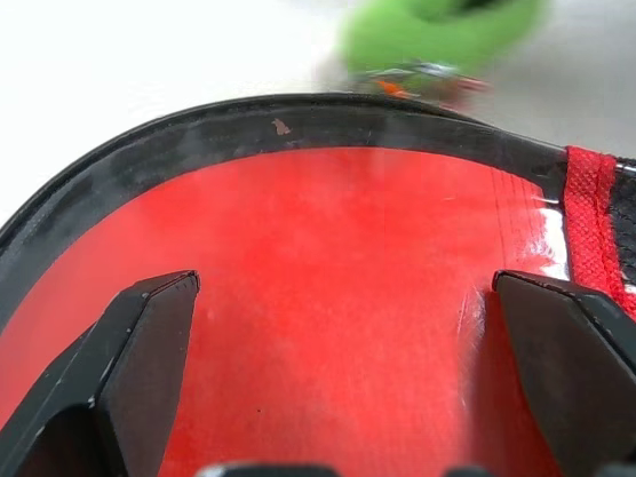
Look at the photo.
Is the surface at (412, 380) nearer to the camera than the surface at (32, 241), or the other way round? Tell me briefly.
The surface at (412, 380), it seems.
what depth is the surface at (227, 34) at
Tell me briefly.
I'd estimate 20.1 centimeters.
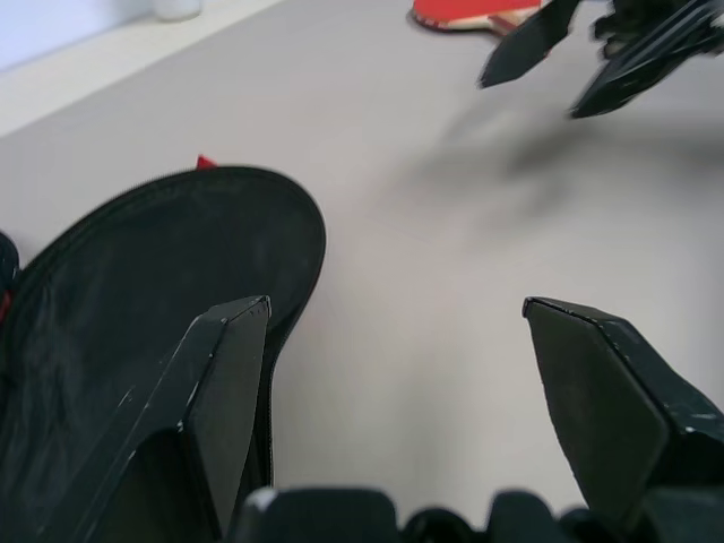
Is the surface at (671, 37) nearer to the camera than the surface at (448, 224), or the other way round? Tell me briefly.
The surface at (671, 37), it seems.
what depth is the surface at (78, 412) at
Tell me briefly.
I'd estimate 19.8 centimeters.
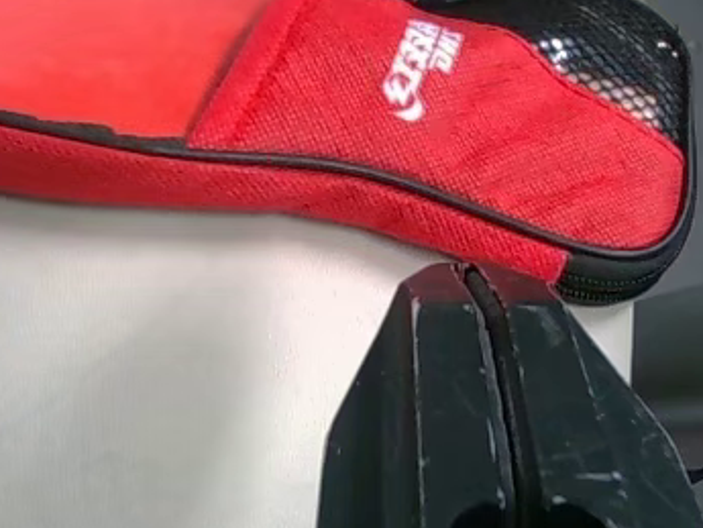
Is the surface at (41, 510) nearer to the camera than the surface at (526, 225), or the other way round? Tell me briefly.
The surface at (41, 510), it seems.
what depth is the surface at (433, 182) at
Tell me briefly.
I'd estimate 18.3 centimeters.
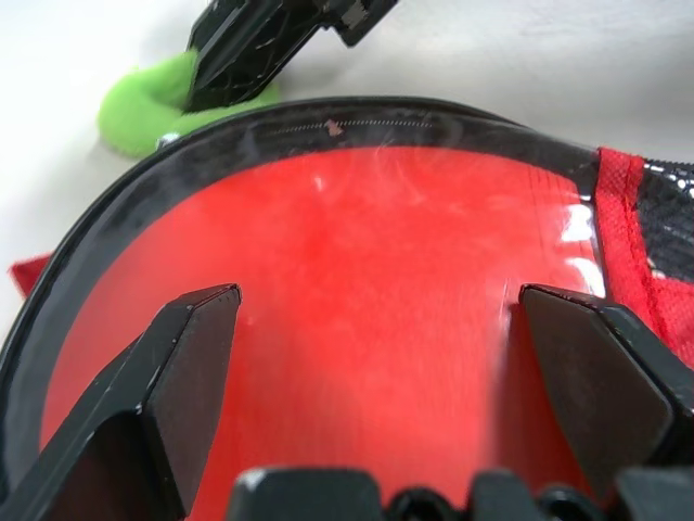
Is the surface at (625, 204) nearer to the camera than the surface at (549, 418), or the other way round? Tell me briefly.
The surface at (549, 418), it seems.
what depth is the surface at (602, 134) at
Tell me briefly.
I'd estimate 15.2 centimeters.
